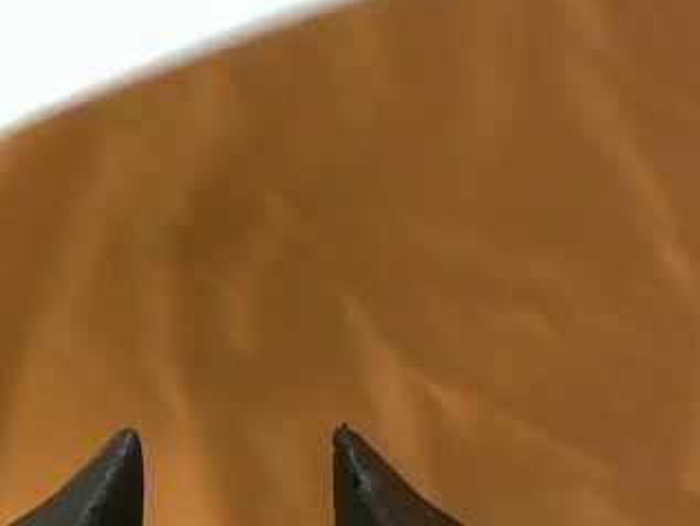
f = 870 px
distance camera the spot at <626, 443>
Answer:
Around 271 mm.
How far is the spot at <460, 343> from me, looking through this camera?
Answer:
Around 266 mm.
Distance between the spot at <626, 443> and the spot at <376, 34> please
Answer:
Around 146 mm.
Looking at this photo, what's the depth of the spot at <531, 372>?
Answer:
Around 268 mm.
